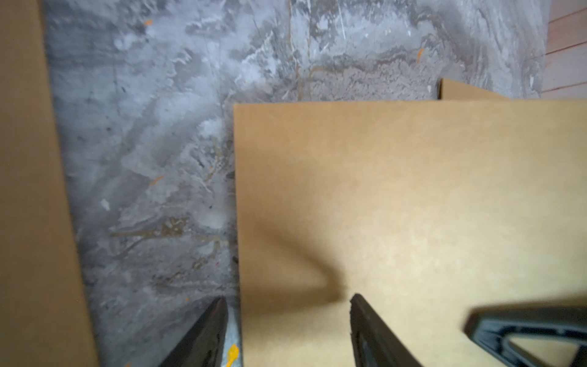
Please compute the straight-line distance between the spot at (x=212, y=91) and the spot at (x=289, y=193). In metres, please.
Answer: 0.053
Out of the spot at (x=366, y=67) and the spot at (x=155, y=139), which one is the farther away?
Answer: spot at (x=366, y=67)
i need the depth for the spot at (x=212, y=91)
In metres, please.
Answer: 0.089
Could you estimate how far the spot at (x=77, y=348) is from the camera, in metres?
Answer: 0.071
Looking at this photo, would you say the spot at (x=252, y=291) is nearer to the camera than the spot at (x=107, y=238)? (Y/N)
Answer: N
Could you tell me how far apart the spot at (x=366, y=67) and the spot at (x=77, y=348) really are, in metres?
Answer: 0.188
please estimate depth for the spot at (x=289, y=193)
In metres, please.
Answer: 0.093
Find the distance between the spot at (x=252, y=291) and the spot at (x=107, y=238). In metres, please.
Answer: 0.060
